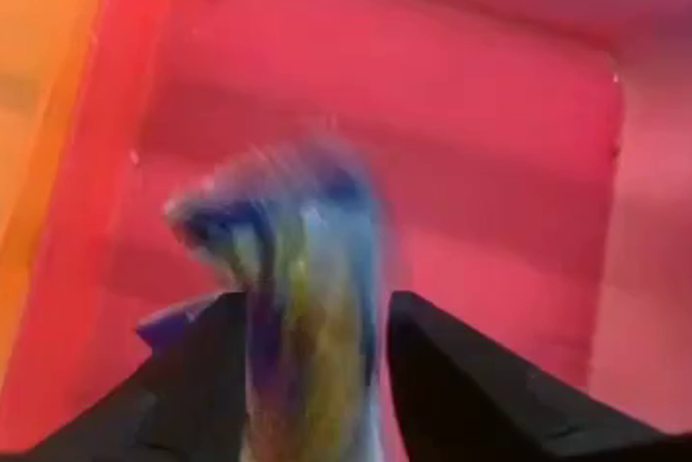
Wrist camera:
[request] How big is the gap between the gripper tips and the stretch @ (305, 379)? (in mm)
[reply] about 11 millimeters
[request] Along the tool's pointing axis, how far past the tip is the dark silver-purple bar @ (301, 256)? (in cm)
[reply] about 0.7 centimeters
